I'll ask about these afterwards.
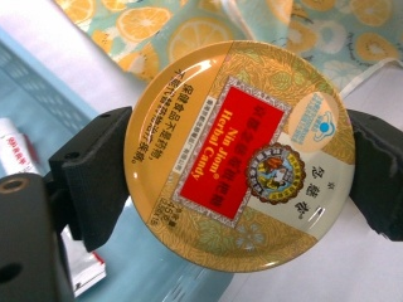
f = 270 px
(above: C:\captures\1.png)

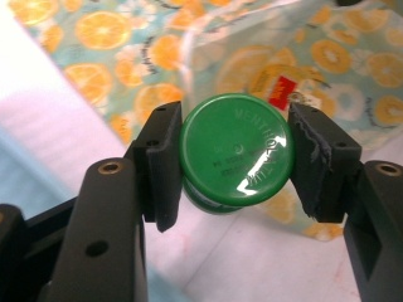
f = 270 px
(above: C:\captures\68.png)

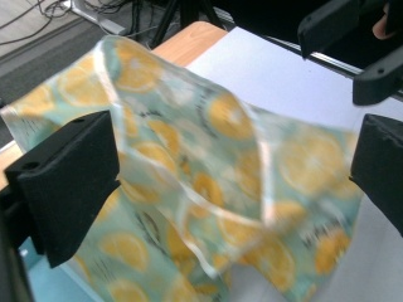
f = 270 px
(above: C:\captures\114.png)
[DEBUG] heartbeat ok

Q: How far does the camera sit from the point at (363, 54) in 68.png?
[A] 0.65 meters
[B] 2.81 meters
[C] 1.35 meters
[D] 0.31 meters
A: [D]
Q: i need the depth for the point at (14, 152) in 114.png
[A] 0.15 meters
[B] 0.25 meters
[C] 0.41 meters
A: [C]
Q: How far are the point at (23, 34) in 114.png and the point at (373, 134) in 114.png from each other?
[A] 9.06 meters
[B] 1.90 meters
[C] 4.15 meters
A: [B]
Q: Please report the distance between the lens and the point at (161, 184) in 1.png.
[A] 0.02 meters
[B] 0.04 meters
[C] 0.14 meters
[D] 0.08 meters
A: [D]
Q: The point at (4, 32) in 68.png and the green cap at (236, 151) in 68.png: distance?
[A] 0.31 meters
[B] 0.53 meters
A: [A]
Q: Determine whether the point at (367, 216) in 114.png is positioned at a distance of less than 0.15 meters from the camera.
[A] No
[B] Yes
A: [A]
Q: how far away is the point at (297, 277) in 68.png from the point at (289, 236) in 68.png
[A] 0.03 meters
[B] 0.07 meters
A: [A]
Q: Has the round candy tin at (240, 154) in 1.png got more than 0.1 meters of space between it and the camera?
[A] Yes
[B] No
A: [B]
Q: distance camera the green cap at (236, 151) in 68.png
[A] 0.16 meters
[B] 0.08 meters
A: [B]
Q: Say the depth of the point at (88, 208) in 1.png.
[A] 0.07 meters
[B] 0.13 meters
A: [A]
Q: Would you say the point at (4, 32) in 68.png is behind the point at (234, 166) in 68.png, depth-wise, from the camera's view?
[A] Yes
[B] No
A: [A]
